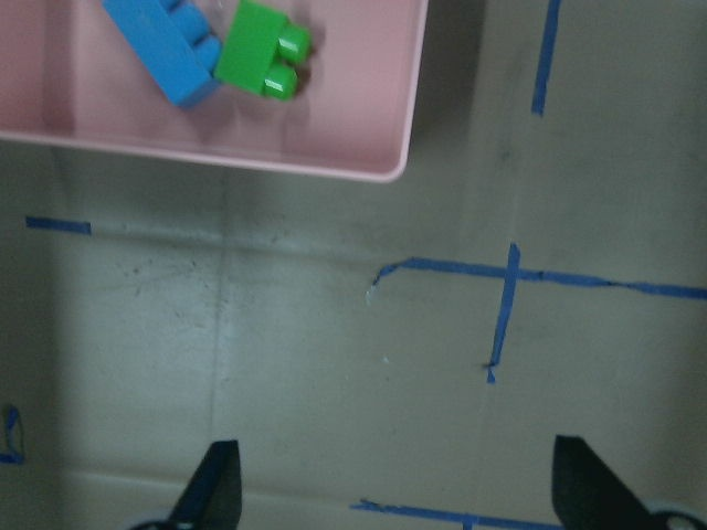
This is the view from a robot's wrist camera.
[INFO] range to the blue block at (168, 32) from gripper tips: 364 mm
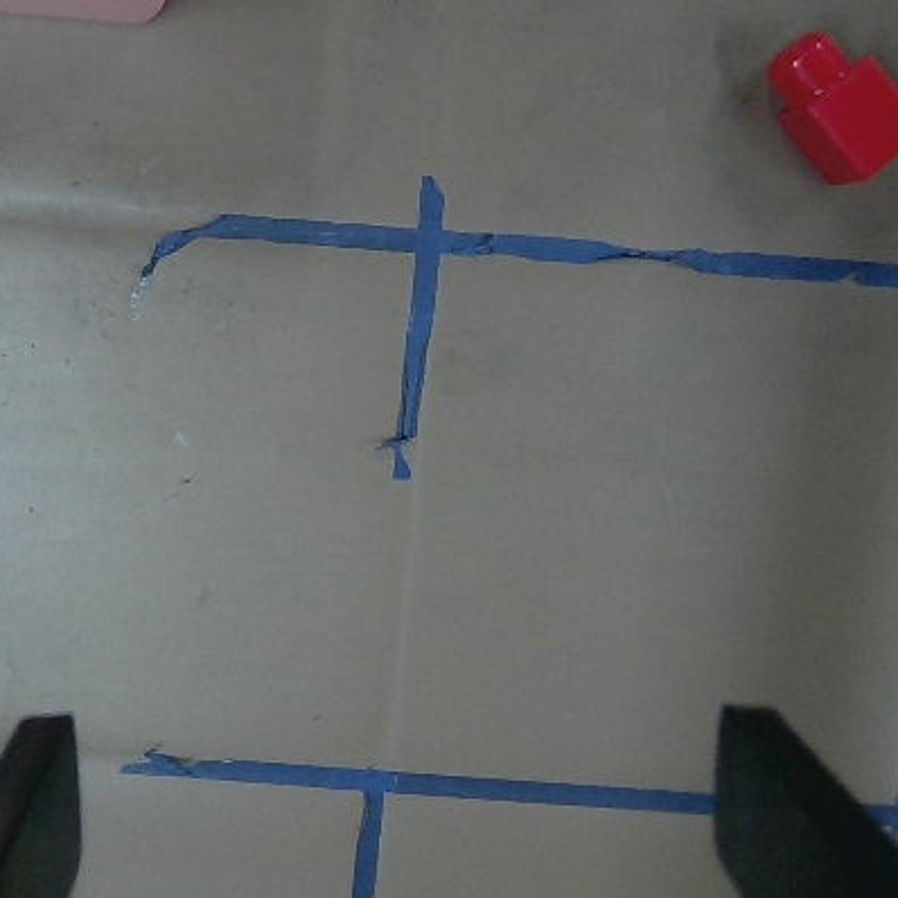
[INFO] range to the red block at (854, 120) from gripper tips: 342 mm
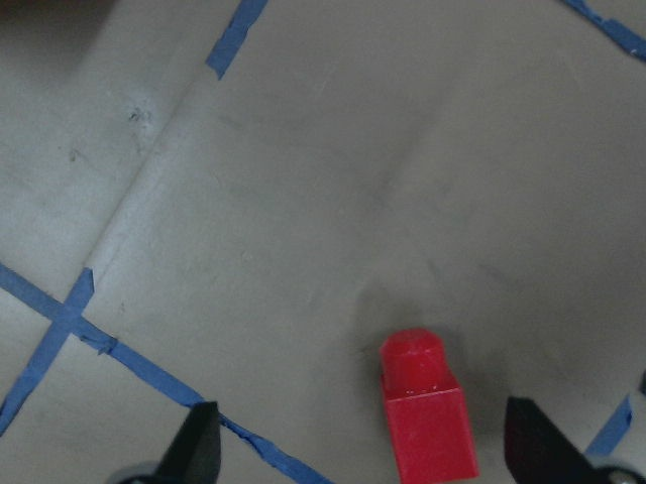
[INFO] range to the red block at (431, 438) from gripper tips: 42 mm
